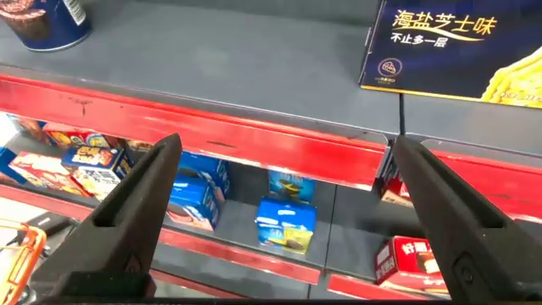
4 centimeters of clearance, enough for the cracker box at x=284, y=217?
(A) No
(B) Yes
A
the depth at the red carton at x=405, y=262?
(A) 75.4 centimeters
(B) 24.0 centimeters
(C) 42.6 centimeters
C
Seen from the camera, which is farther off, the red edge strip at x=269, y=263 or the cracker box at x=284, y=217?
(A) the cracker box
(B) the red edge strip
B
